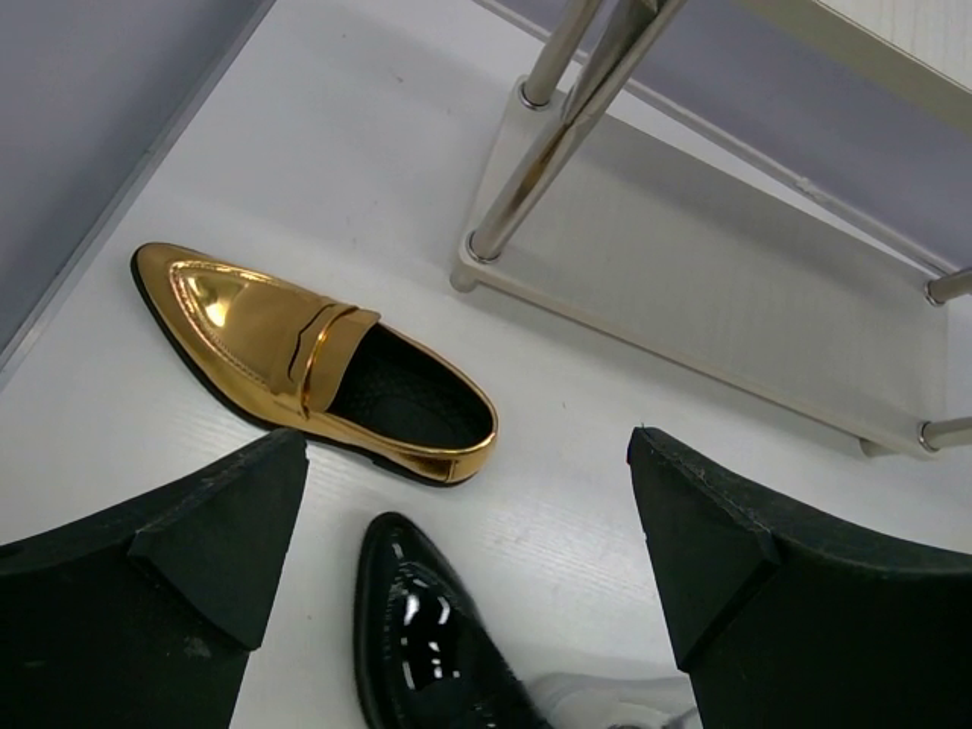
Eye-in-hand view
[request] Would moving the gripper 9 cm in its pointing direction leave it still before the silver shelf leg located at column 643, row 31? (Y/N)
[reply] Y
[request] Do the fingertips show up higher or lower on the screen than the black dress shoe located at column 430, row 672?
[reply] higher
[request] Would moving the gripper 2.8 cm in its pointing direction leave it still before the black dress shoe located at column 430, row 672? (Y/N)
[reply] N
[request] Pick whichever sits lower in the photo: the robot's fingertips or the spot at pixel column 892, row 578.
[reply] the spot at pixel column 892, row 578
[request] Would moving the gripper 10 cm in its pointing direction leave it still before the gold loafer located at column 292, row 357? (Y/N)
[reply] Y
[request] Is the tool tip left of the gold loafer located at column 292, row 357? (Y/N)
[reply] N
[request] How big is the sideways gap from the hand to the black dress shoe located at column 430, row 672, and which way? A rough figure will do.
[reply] left 3 cm
